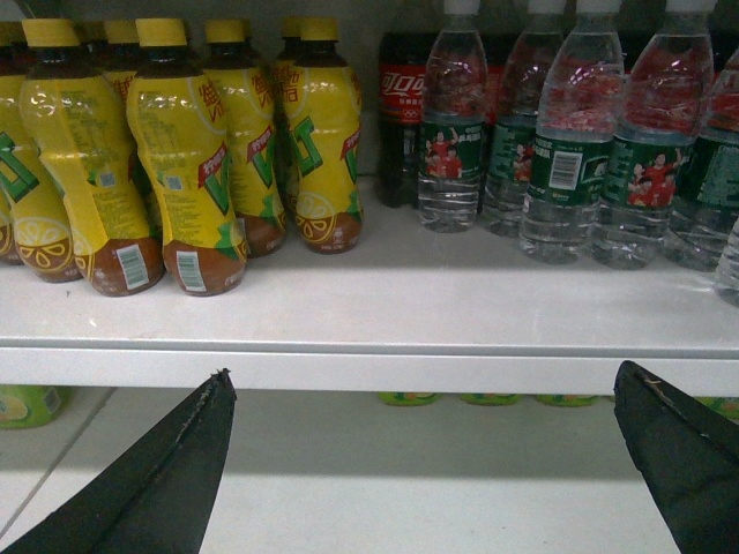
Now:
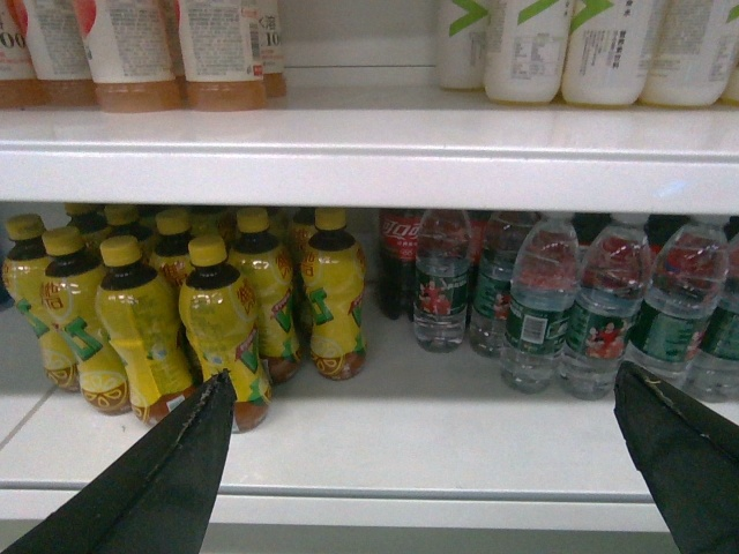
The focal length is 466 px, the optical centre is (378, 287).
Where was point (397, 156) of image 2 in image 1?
out of view
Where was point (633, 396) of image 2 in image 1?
on the gripper
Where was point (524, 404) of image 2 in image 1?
[551, 273]
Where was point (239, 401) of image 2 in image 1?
[205, 247]
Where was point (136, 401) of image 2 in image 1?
[79, 247]
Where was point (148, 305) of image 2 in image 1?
[86, 104]
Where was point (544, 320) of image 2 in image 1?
[578, 155]
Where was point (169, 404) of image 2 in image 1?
[119, 254]
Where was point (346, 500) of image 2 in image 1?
[336, 357]
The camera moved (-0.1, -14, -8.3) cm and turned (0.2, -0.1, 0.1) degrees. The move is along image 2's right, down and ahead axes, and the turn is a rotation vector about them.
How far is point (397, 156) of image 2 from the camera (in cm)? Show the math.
Same point in image 1: out of view, so can't triangulate
Depth by eye ≈ 25.8 cm
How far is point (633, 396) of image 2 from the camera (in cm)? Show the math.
Same point in image 1: it moves with the camera, so can't triangulate
Depth by eye ≈ 9.4 cm
